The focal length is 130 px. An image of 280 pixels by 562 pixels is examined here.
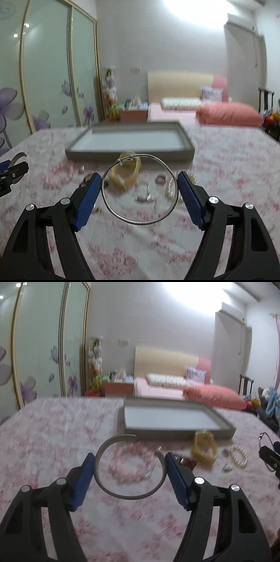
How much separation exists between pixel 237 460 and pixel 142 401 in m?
0.35

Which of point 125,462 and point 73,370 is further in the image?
point 73,370

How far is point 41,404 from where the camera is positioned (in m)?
0.42

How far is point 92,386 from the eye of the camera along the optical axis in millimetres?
2044

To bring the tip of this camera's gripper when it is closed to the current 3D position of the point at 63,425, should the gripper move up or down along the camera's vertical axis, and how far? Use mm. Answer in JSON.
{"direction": "up", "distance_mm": 28}

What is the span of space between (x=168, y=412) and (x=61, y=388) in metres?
1.44

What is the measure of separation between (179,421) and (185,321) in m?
2.42

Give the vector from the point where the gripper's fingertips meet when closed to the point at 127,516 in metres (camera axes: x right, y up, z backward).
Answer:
(-0.006, -0.091, -0.013)

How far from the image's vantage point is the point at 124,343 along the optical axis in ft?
6.42

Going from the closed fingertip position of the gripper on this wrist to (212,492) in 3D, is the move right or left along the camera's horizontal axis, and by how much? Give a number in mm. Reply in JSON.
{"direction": "right", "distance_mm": 52}

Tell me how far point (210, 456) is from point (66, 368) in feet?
5.58

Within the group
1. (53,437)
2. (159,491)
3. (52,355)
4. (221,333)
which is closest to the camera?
(159,491)

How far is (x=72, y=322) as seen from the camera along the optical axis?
123.1 cm

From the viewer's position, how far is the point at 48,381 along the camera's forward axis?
1.06 m

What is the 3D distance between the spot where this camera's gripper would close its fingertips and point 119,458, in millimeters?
118

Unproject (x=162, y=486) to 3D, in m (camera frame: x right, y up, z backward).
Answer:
(0.038, -0.103, -0.194)

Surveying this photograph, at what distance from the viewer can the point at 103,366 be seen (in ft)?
6.91

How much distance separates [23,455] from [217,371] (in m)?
3.02

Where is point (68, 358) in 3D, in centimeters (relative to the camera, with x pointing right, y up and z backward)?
(-90.1, 82.7, -137.0)

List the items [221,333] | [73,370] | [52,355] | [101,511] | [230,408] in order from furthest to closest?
[221,333] > [73,370] > [230,408] > [52,355] > [101,511]

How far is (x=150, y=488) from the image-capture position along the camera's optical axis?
0.19 metres

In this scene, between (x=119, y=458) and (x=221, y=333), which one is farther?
(x=221, y=333)

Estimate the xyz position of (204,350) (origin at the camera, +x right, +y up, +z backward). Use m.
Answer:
(1.280, 1.377, -2.076)

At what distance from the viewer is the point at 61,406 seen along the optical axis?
413 mm

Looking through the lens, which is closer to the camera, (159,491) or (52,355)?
(159,491)

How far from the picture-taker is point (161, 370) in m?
2.16

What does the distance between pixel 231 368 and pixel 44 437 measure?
10.788 feet
